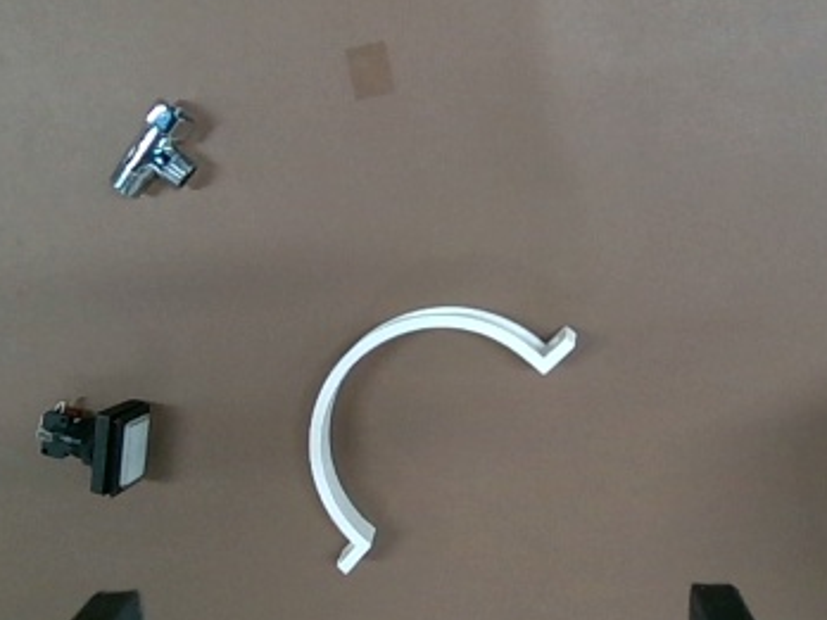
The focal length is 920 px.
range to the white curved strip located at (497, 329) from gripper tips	36.8 cm.
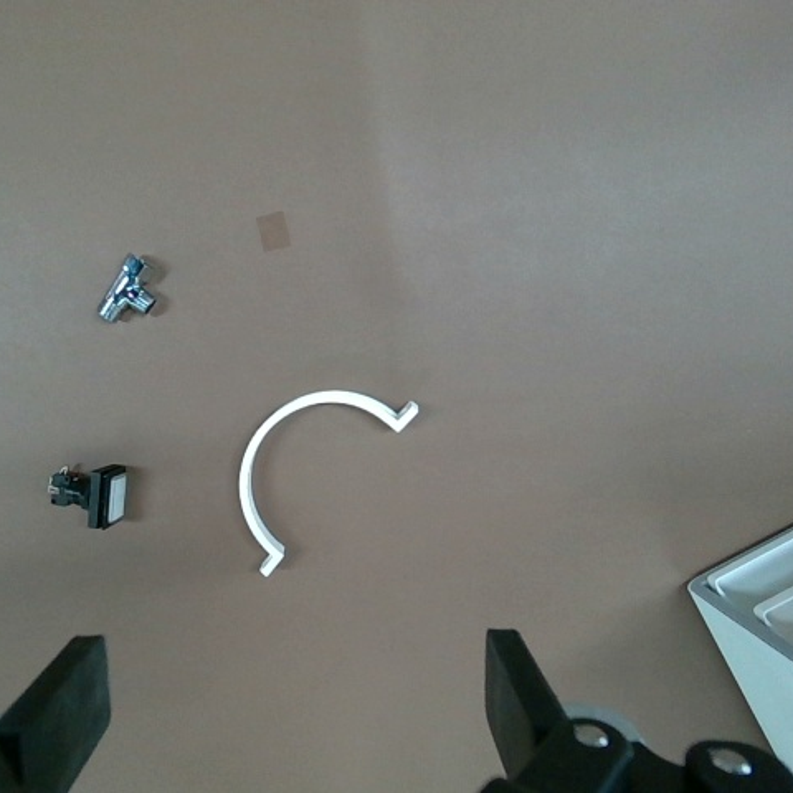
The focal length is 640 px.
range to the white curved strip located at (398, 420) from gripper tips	39.0 cm.
